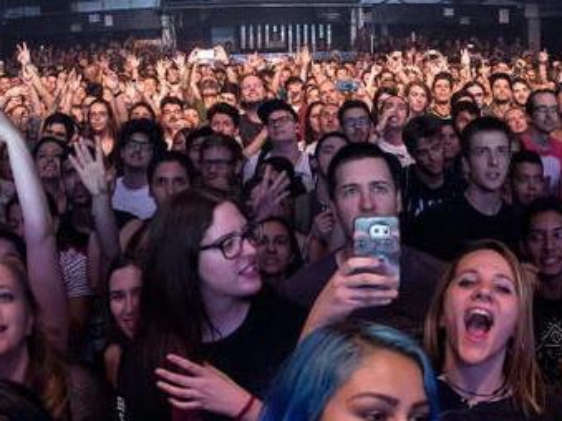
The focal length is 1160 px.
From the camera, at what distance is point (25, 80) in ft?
34.7

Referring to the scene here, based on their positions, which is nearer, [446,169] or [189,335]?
[189,335]

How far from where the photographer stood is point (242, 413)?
242 cm

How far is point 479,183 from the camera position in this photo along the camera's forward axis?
435cm

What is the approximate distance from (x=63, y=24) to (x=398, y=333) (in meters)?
23.6

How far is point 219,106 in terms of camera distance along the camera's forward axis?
24.6ft

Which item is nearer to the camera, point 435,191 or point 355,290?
point 355,290

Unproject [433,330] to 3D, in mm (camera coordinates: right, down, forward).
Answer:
(357, 281, 2688)

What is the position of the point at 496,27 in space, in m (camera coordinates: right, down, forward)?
(4.62, -3.91, 24.85)

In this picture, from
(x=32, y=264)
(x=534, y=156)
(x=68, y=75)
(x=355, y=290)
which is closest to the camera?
(x=355, y=290)

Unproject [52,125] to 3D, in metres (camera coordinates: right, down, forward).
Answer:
(-1.32, -0.49, 6.81)

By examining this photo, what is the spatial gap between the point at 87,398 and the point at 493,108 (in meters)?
6.59

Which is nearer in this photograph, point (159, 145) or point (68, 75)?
point (159, 145)

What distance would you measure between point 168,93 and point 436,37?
1536cm

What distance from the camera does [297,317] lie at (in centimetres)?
296

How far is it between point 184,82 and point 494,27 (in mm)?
14403

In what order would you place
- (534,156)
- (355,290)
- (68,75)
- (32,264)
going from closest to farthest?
(355,290), (32,264), (534,156), (68,75)

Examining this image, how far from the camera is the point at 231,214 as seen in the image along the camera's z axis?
2.81 metres

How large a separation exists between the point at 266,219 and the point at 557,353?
1120 millimetres

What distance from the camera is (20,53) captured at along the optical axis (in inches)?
452

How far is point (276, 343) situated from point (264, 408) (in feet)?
3.06

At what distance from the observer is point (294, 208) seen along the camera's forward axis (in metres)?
5.30

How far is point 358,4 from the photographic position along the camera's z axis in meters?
24.9
